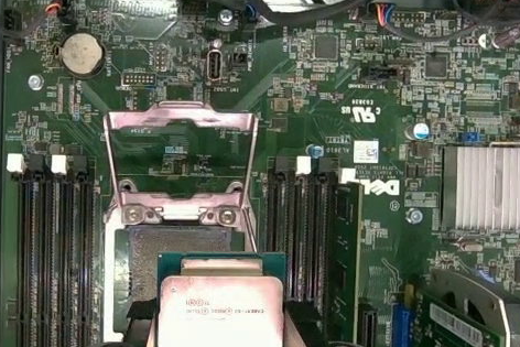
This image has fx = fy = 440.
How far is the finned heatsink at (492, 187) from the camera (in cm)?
22.3
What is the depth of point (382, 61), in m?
0.23
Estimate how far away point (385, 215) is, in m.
0.23
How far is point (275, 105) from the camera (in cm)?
22.2
